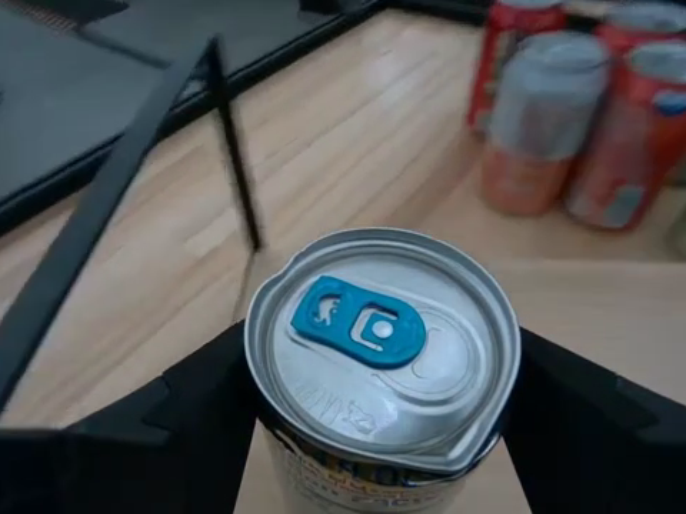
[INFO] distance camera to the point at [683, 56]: 0.298 m
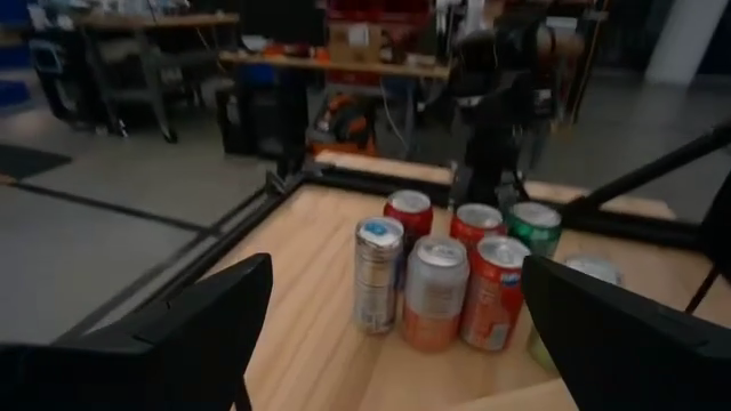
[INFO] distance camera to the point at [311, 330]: 0.446 m
